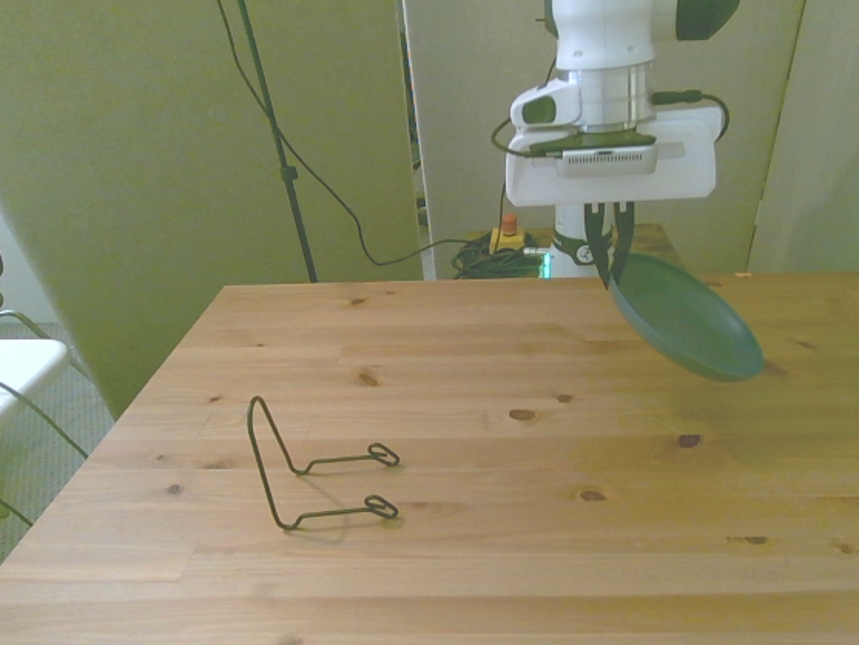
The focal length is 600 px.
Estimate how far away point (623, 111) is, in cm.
52.0
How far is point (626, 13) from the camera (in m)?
0.48
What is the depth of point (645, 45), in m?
0.51
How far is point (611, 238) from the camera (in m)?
0.61
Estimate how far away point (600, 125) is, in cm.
53.9
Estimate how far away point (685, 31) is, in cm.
56.9
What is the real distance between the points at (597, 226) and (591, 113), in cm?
11.9
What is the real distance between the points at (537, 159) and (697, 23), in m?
0.19
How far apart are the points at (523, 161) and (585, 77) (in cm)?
9.9
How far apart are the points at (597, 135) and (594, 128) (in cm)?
0.6
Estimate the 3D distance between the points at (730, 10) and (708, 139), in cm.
12.8
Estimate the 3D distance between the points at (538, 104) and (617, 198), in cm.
12.0
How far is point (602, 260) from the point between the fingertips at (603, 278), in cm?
2.9
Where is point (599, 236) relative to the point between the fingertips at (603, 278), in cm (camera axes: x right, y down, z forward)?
-1.1, -4.0, -3.4
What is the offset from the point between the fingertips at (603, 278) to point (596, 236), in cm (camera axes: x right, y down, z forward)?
-1.4, -4.0, -3.3
